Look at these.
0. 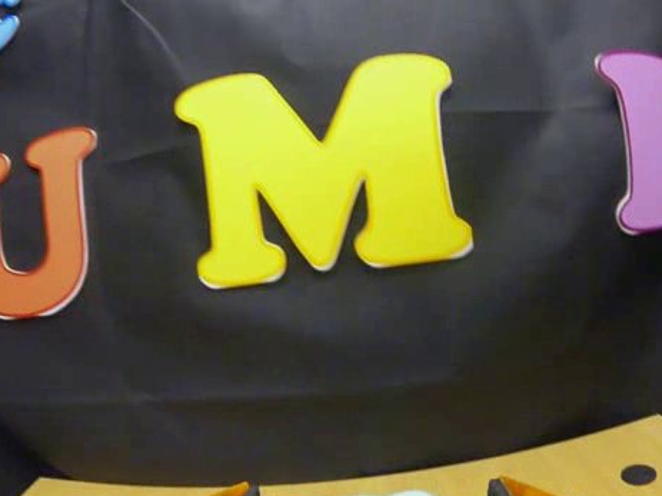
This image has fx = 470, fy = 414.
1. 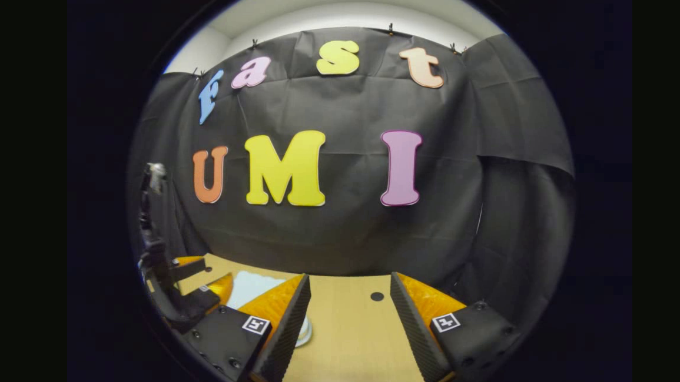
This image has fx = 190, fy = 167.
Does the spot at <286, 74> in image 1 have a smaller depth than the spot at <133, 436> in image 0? No
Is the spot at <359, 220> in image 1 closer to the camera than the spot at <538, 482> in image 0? No
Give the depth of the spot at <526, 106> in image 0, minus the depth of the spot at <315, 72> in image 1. -152 mm
